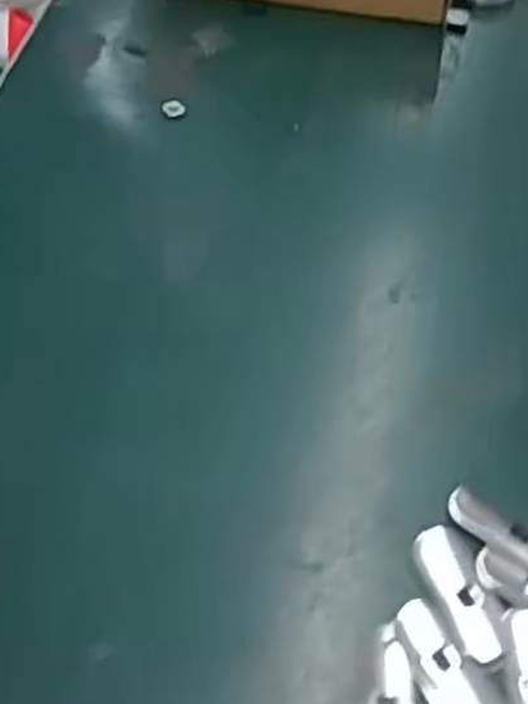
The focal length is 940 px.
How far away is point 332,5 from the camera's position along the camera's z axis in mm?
525

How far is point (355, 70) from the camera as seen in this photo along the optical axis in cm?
50.6

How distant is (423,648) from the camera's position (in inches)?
12.57

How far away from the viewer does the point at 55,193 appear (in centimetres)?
46.0

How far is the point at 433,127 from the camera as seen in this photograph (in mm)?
484

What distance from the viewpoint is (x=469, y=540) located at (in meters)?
0.346

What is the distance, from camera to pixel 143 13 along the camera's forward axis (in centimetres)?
52.1

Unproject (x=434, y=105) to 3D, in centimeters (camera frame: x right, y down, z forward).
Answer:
(9.1, -13.1, 49.5)

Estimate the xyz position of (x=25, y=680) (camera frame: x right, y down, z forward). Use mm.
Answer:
(-79, 109, 315)

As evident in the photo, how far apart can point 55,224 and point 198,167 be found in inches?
2.96

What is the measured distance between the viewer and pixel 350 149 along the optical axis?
47.1 cm

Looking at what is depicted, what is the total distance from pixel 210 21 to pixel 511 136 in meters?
0.181

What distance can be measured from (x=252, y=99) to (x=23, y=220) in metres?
0.134

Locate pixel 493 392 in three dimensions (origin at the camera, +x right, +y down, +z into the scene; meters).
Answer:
(0.095, 0.017, 0.382)

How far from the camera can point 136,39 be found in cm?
51.1
